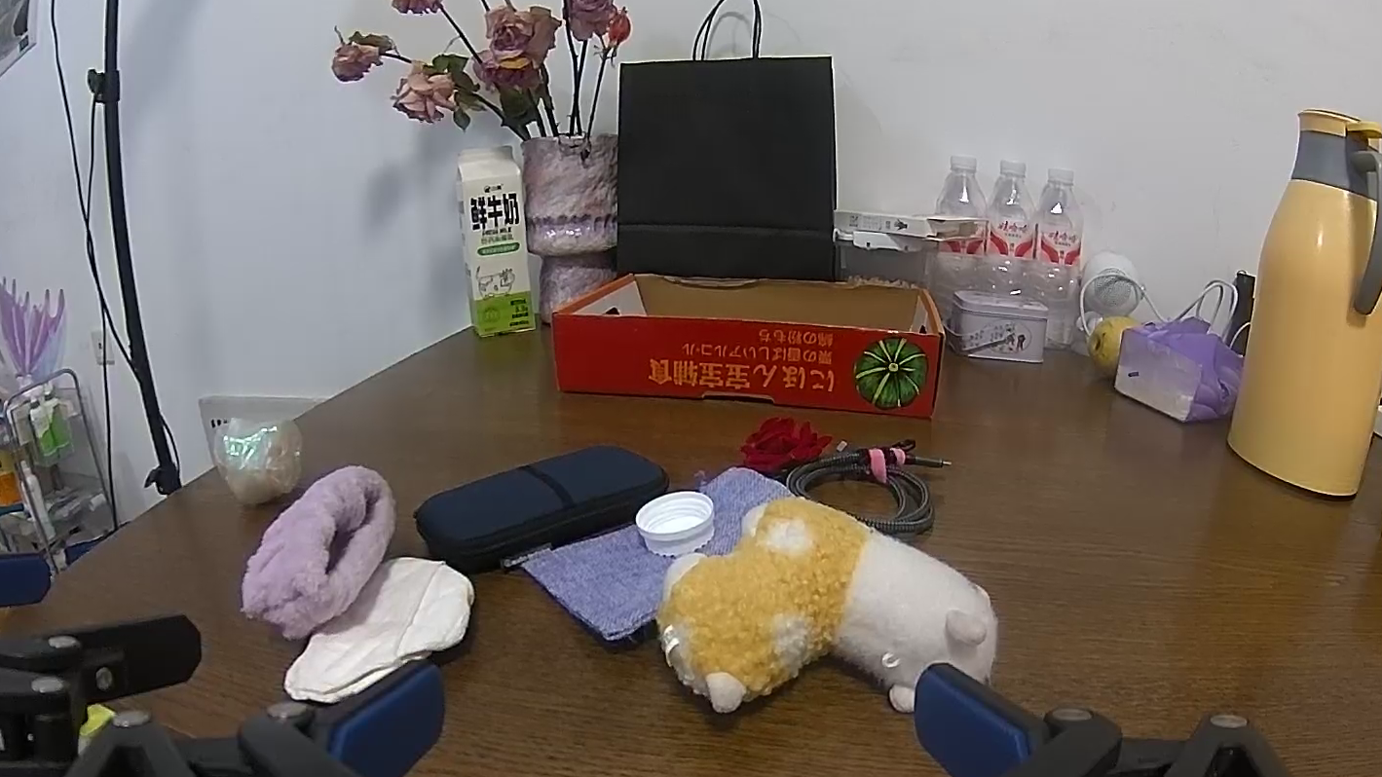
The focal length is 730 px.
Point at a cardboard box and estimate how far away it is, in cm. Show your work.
Location: (823, 346)
Opposite edges: (552, 325), (940, 354)
Size in the image = √((940 − 552)² + (354 − 325)²) = 389 px
Physical size ≈ 32.2 cm
Depth = focal length × physical size ÷ size in the image = 730 × 32.2 ÷ 389 = 60.4 cm
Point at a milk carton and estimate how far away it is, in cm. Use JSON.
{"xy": [487, 174], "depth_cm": 77.8}
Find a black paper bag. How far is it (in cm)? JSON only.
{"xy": [726, 143], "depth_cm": 74.4}
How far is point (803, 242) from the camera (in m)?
0.764
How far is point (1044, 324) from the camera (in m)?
0.716
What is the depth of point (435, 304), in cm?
104.1
